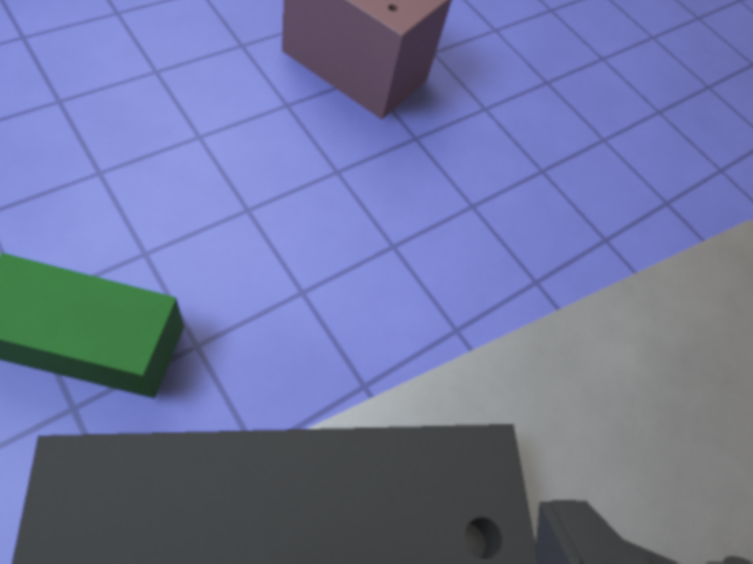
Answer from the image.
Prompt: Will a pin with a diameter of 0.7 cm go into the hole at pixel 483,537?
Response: yes

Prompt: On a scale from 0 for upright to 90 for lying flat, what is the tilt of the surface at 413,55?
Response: 0 degrees

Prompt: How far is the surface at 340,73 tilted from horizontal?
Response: 90 degrees

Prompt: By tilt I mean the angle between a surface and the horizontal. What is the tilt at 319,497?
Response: 0 degrees

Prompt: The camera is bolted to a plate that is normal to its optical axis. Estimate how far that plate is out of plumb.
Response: 60 degrees

